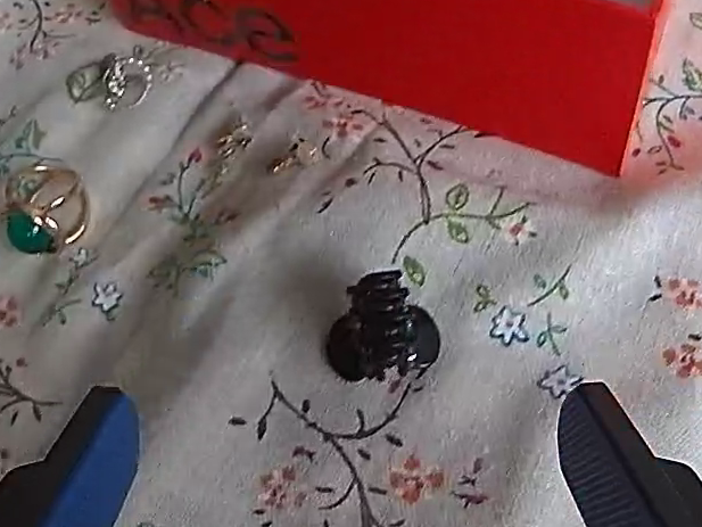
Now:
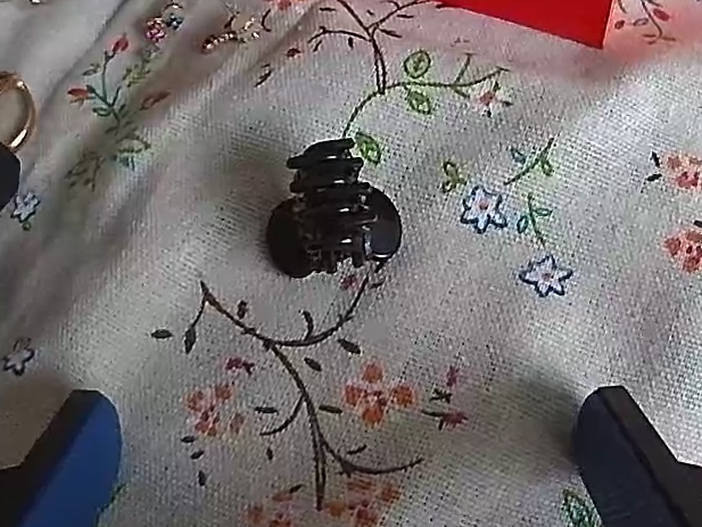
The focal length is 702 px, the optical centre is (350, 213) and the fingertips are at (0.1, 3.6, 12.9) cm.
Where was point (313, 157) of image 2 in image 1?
[367, 285]
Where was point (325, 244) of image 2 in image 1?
[377, 353]
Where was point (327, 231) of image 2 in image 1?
[378, 345]
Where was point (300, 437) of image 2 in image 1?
[352, 512]
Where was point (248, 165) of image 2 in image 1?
[312, 286]
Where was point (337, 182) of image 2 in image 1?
[387, 308]
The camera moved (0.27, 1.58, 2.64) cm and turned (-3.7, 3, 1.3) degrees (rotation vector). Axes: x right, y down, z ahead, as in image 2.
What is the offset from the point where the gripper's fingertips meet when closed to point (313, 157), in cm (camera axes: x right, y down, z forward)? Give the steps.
Match in image 1: (367, 285)
Lens distortion: small
Corrected for the turn = (367, 285) rotated by (3.7, -3, -1.3) degrees = (331, 239)
Disparity in y = 239 - 157 = 82 px
Pixels from centre = 239 - 213 = 26 px
Depth = (focal length × move down - pixels from centre × move ahead) / disparity = (702 × 1.58 - 26 × 2.64) / 82 = (1109.16 - 68.64) / 82 = 1040.52 / 82 = 12.7 cm
Right of the camera = (x - centre x) × depth / focal length = (313 - 350) × 12.7 / 702 = -0.7 cm
Down from the camera = (y - centre y) × depth / focal length = (157 - 213) × 12.7 / 702 = -1.0 cm
Offset = (right, down, depth) - fingertips = (-0.7, -1.0, 12.7) - (0.1, 3.6, 12.9) = (-0.8, -4.6, -0.2) cm
Would the fingertips close on that exact spot? no
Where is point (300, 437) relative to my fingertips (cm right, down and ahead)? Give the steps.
Match in image 1: (352, 512)
Lens distortion: too large to triangulate
Estimated depth ≈ 11.4 cm
Right of the camera ≈ -0.8 cm
Down from the camera ≈ 3.8 cm
Offset = (right, down, depth) - fingertips = (-0.8, 3.8, 11.4) - (0.1, 3.6, 12.9) = (-0.9, 0.2, -1.5) cm
Would the fingertips close on that exact spot? yes
